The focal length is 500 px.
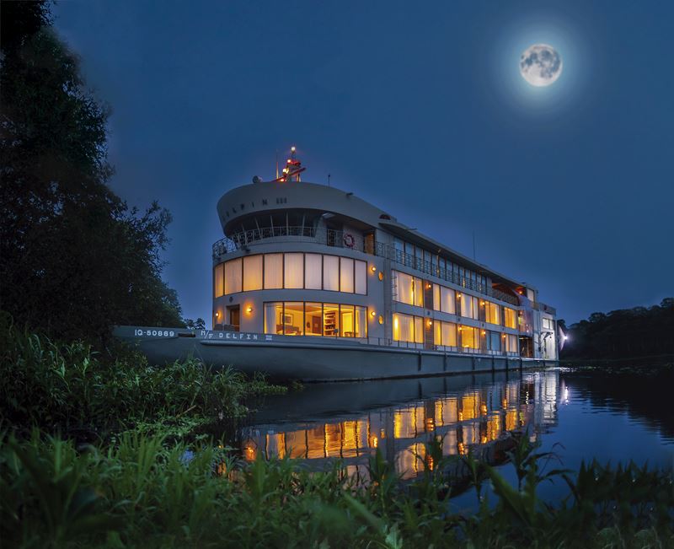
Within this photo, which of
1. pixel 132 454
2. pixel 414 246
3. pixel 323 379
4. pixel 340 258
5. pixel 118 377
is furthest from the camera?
pixel 414 246

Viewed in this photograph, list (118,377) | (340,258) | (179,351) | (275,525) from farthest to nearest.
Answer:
(340,258)
(179,351)
(118,377)
(275,525)

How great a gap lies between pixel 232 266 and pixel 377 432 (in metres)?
20.4

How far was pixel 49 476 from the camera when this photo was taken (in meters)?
2.80

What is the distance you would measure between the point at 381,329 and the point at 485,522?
2577cm

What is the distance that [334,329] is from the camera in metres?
27.8

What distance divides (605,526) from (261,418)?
824 cm

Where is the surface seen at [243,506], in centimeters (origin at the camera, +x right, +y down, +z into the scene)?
(-64, 159, 345)

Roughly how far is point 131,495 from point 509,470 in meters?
4.41

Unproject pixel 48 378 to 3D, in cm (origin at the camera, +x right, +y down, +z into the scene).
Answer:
(-467, 168, 816)

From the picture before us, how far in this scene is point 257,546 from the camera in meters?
2.94

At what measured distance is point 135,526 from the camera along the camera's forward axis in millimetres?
3031

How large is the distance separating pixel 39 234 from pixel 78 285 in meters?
1.25

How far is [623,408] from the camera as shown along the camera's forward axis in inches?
510

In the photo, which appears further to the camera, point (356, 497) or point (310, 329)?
point (310, 329)

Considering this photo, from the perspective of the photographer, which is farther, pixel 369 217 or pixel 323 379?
pixel 369 217

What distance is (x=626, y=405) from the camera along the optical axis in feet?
45.1

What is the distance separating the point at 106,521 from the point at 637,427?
10.1 meters

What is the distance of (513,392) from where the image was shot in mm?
19656

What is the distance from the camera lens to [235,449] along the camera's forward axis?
23.7 ft

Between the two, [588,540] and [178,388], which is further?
[178,388]

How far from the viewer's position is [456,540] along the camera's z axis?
3576mm

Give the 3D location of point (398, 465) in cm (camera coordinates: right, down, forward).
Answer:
(80, 245, 648)
